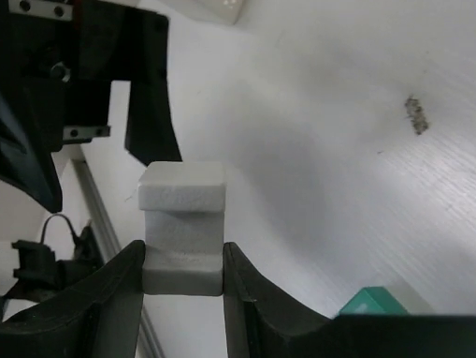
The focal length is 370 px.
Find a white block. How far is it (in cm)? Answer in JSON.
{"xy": [180, 194], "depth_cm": 12.2}
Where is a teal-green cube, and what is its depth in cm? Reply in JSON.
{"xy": [373, 300], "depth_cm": 25.1}
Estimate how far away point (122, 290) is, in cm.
10.1
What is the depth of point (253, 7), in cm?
42.4
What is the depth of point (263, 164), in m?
0.383
